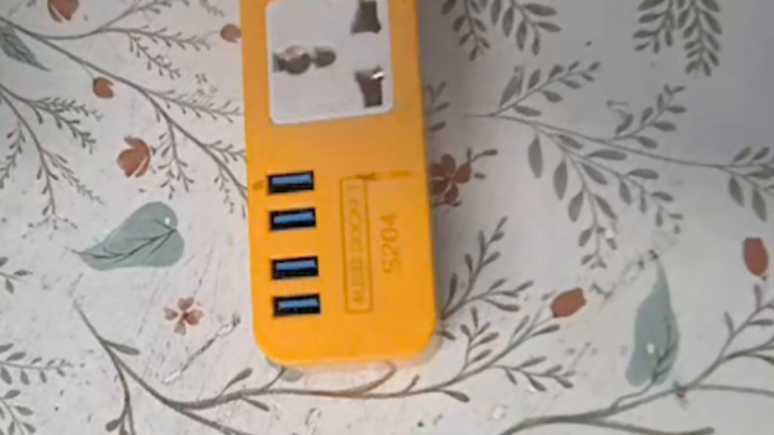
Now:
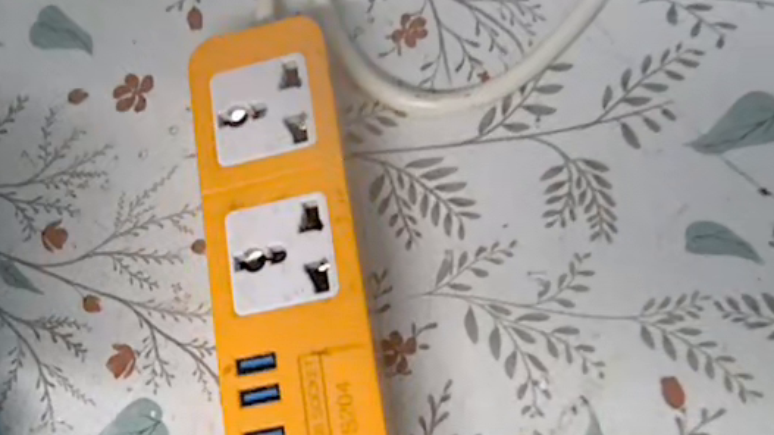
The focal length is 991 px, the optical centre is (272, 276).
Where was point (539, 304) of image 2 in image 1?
[616, 141]
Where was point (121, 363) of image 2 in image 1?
[133, 160]
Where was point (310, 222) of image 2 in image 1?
[366, 21]
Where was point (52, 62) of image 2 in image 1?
out of view
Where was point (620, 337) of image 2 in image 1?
[704, 187]
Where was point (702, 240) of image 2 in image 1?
out of view
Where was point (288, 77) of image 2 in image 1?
out of view
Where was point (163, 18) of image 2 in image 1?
out of view
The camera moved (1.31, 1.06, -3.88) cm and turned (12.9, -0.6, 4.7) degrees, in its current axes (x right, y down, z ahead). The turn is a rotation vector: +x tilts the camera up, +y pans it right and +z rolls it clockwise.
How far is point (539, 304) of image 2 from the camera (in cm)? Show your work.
Same point in image 1: (616, 141)
Lens distortion: small
Without the rotation = (616, 141) rotated by (-12.9, 0.6, -4.7) degrees = (622, 337)
Parallax in x = 622 - 539 = 83 px
Pixels from centre = 622 - 272 = 350 px
Depth = (focal length × move right - pixels from centre × move ahead) / parallax = (991 × 1.31 - 350 × (-3.88)) / 83 = (1298.21 - (-1358)) / 83 = 2656.21 / 83 = 32.0 cm
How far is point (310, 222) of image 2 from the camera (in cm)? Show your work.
Same point in image 1: (366, 21)
Lens distortion: small, but non-square pixels can throw off triangulation
Depth by eye ≈ 31.5 cm
